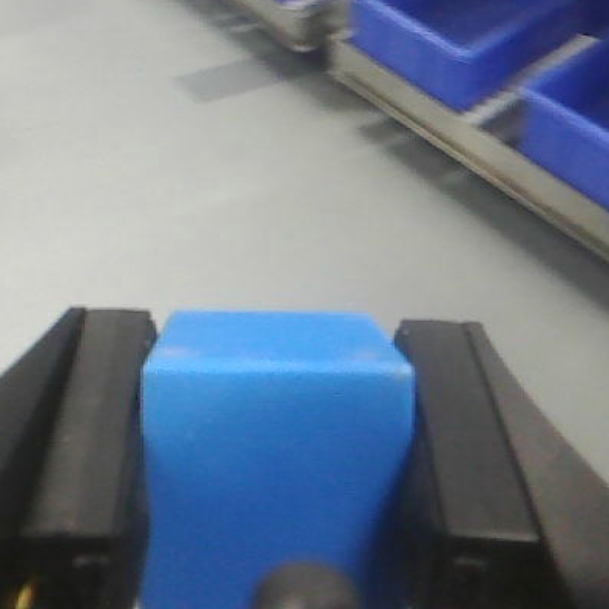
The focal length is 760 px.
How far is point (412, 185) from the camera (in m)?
1.666
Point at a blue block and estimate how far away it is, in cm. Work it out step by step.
Position in the image: (278, 415)
Edges: (147, 460), (404, 460)
Size in pixels = 404 - 147 = 257 px
True size ≈ 3.3 cm
Depth = focal length * true size / size in pixels = 760 * 3.3 / 257 = 9.8 cm
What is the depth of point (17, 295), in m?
1.465
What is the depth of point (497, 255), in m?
1.549
